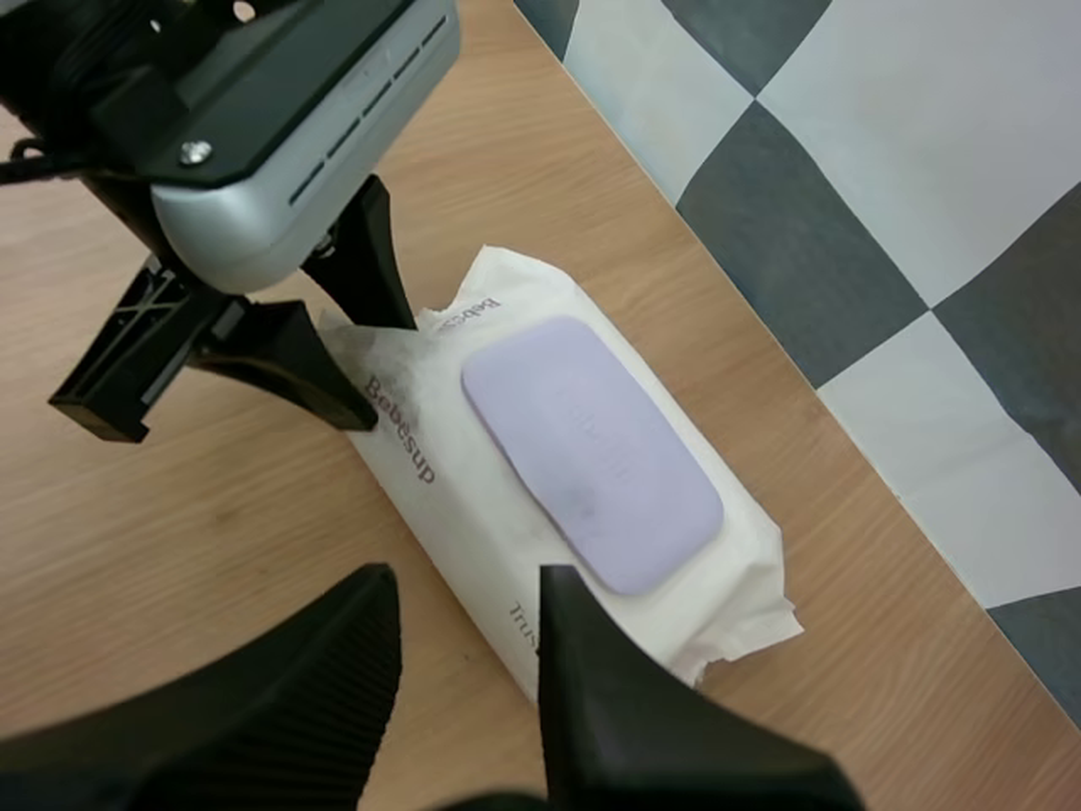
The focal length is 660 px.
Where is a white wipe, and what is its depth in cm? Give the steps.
Pixel: (429, 451)
Edges: (445, 312), (697, 678)
Size in the image = √((697 − 445)² + (678 − 312)²) = 444 px
Physical size ≈ 18.1 cm
Distance = focal length × physical size ÷ size in the image = 660 × 18.1 ÷ 444 = 26.9 cm
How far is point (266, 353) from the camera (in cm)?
19.8
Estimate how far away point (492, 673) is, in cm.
28.2
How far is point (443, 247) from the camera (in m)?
0.371
